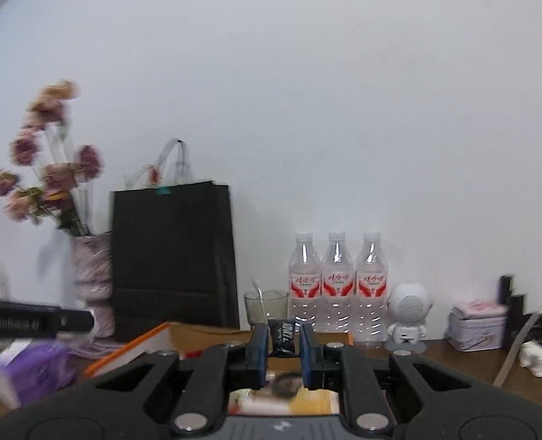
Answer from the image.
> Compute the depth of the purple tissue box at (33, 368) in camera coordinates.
303 millimetres
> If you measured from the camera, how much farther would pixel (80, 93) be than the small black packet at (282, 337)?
602 millimetres
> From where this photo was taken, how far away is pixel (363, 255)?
540 millimetres
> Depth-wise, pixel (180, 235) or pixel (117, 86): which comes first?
pixel (180, 235)
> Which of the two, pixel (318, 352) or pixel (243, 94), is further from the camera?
pixel (243, 94)
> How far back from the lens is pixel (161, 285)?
537 millimetres
